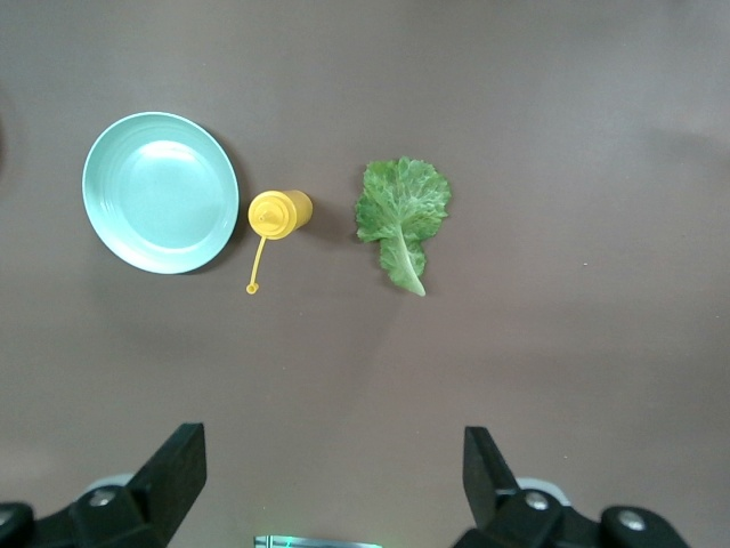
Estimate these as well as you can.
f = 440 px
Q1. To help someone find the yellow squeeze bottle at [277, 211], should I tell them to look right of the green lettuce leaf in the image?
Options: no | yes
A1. no

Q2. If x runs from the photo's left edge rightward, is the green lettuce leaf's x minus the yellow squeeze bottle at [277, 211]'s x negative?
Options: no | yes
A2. no

